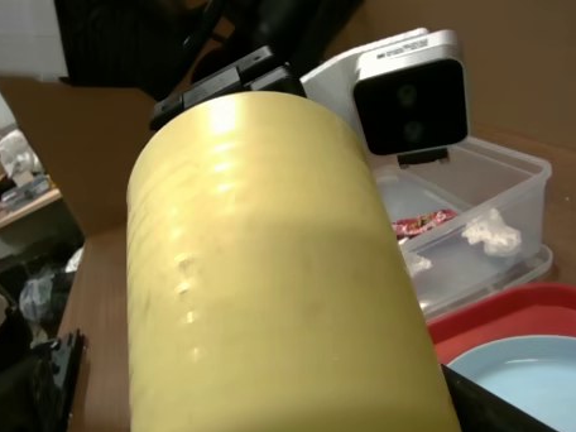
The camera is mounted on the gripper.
lateral gap to the red serving tray near (x=542, y=308) (inches) ... right by 10.9
TCP to the red serving tray near (x=542, y=308) along tool axis (inches) ... 9.1
